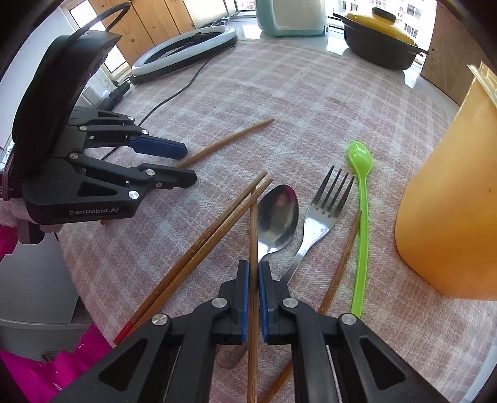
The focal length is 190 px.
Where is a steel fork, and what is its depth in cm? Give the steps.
Location: (323, 211)
Endpoints: (304, 221), (327, 233)
Size in pixels = √((327 − 304)² + (233 − 221)²) = 26 px
Physical size ≈ 2.0 cm
Distance from the camera = focal length × physical size ÷ size in pixels = 190 × 2.0 ÷ 26 = 14.6 cm
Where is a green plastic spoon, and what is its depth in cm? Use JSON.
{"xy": [362, 201], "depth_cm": 13.6}
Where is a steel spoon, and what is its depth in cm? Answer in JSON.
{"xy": [277, 213], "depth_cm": 13.8}
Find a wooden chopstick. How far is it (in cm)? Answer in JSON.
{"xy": [253, 223], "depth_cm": 13.7}
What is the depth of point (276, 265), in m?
0.135
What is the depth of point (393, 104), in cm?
16.8
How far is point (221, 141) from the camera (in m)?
0.178
